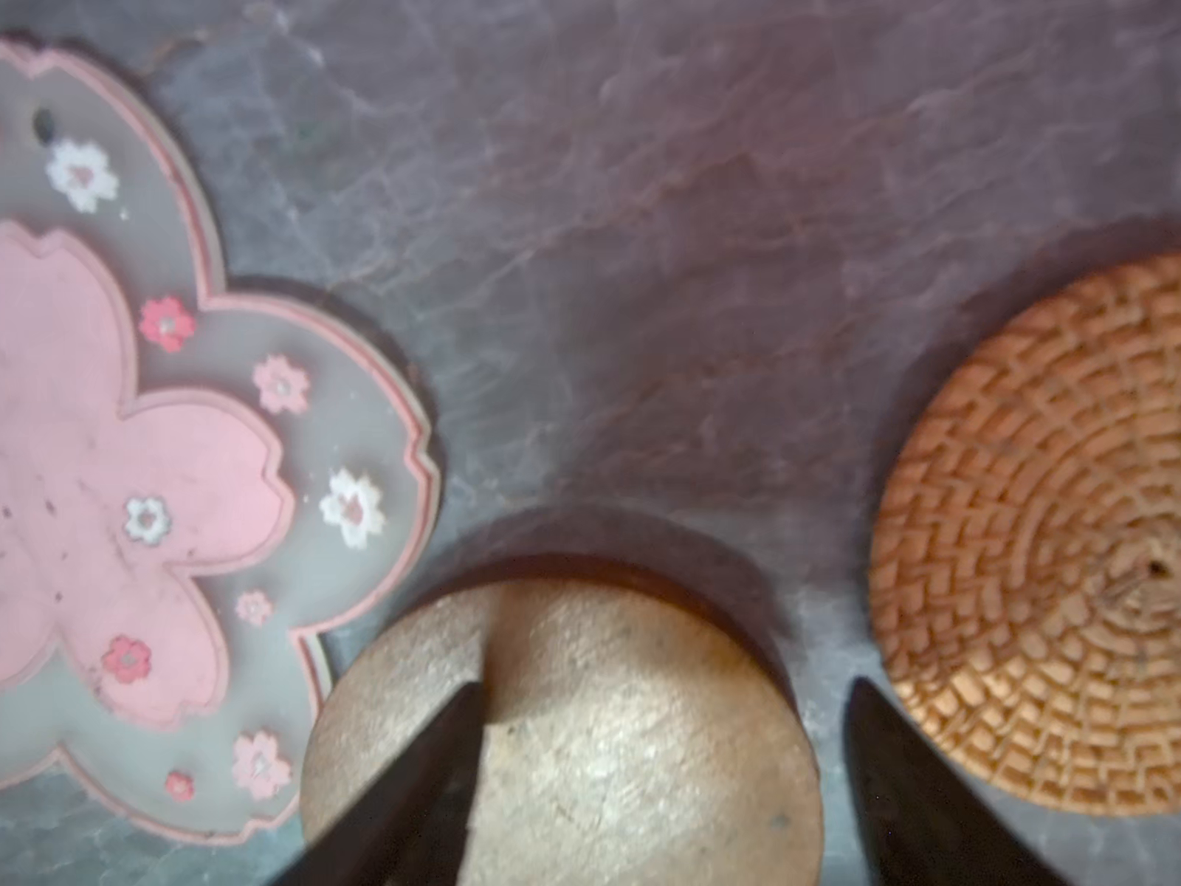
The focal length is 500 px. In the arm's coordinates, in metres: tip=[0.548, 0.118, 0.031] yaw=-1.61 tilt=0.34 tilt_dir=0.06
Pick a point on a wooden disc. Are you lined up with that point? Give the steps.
Wooden disc: at (649, 777)
Going straight down, the gripper lands at: (659, 716)
Offset right in the image ≈ -0.002 m
Offset up in the image ≈ -0.013 m
Image right, in the arm's axes = (cos(yaw), sin(yaw)) = (cos(-1.61), sin(-1.61)) = (-0.039, -0.999)
Image up, in the arm's axes = (-sin(yaw), cos(yaw)) = (0.999, -0.039)
Move = offset right · image right + offset up · image up = -0.002 · (-0.039, -0.999) + (-0.013) · (0.999, -0.039) = (-0.013, 0.003) m
Goal = tip + move = (0.548, 0.118) + (-0.013, 0.003) = (0.535, 0.121) m
Distance to move = √((-0.013)² + 0.003²) = 0.013 m
Lined up (within 0.02 m)? 0.013 < 0.02, so yes
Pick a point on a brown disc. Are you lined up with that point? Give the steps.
Brown disc: at (1121, 579)
Going straight down, the gripper lands at: (659, 716)
Offset right in the image ≈ 0.090 m
Offset up in the image ≈ 0.024 m
Image right, in the arm's axes = (cos(yaw), sin(yaw)) = (cos(-1.61), sin(-1.61)) = (-0.039, -0.999)
Image up, in the arm's axes = (-sin(yaw), cos(yaw)) = (0.999, -0.039)
Move = offset right · image right + offset up · image up = 0.090 · (-0.039, -0.999) + 0.024 · (0.999, -0.039) = (0.020, -0.091) m
Goal = tip + move = (0.548, 0.118) + (0.020, -0.091) = (0.568, 0.027) m
Distance to move = √(0.020² + (-0.091)²) = 0.093 m
Lined up (within 0.02 m)? 0.093 ≥ 0.02, so no
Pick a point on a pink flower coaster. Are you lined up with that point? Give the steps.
Pink flower coaster: at (201, 478)
Going straight down, the gripper lands at: (659, 716)
Offset right in the image ≈ -0.095 m
Offset up in the image ≈ 0.040 m
Image right, in the arm's axes = (cos(yaw), sin(yaw)) = (cos(-1.61), sin(-1.61)) = (-0.039, -0.999)
Image up, in the arm's axes = (-sin(yaw), cos(yaw)) = (0.999, -0.039)
Move = offset right · image right + offset up · image up = -0.095 · (-0.039, -0.999) + 0.040 · (0.999, -0.039) = (0.044, 0.093) m
Goal = tip + move = (0.548, 0.118) + (0.044, 0.093) = (0.592, 0.211) m
Distance to move = √(0.044² + 0.093²) = 0.103 m
Lined up (within 0.02 m)? 0.103 ≥ 0.02, so no
